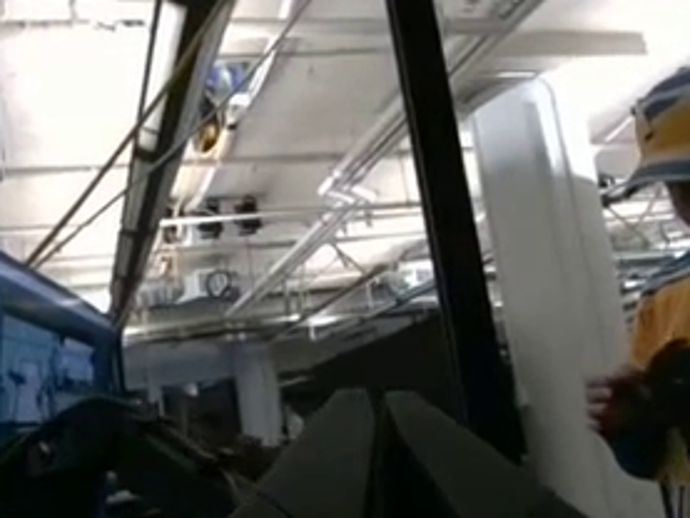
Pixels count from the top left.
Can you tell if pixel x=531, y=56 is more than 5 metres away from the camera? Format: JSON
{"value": false}
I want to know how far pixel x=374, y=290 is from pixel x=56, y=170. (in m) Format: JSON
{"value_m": 2.27}
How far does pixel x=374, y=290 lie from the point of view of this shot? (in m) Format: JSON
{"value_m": 5.48}
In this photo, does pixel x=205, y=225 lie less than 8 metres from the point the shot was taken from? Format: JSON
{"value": true}
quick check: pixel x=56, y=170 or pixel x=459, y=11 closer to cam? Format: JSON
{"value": "pixel x=459, y=11"}
